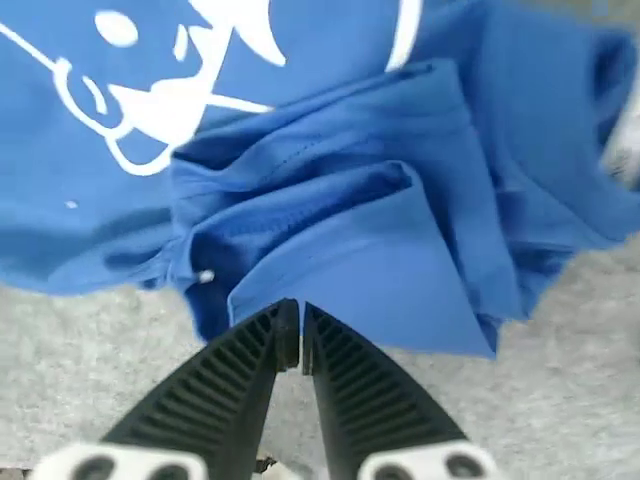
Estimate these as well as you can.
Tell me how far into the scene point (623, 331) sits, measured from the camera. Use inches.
Approximately 7.9 in.

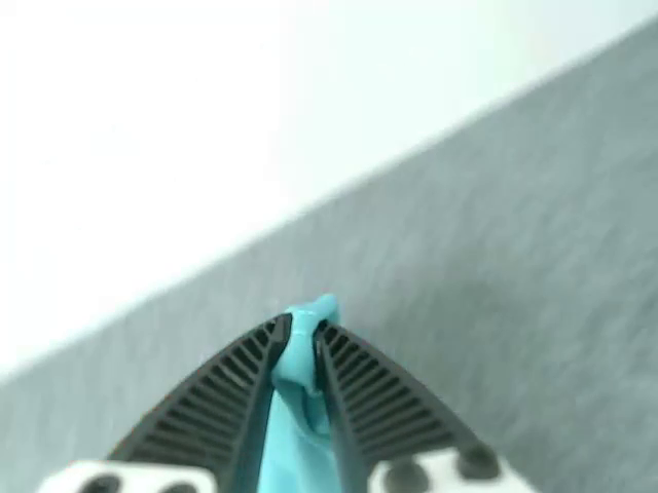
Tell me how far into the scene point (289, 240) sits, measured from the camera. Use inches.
Approximately 20.4 in.

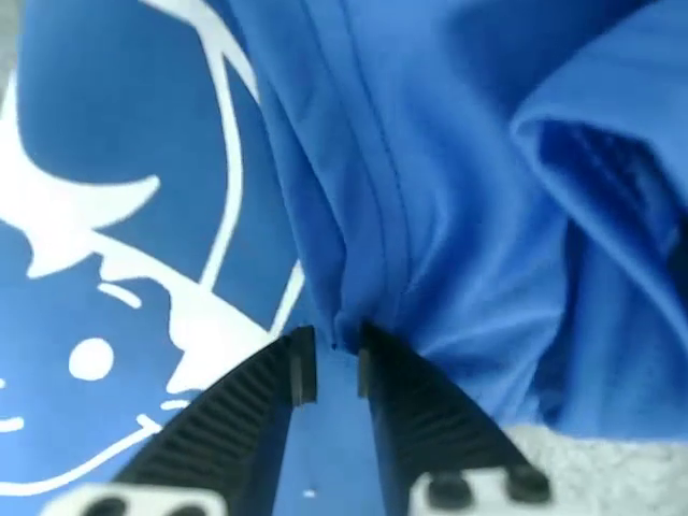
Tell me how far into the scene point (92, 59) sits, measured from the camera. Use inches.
Approximately 3.5 in.

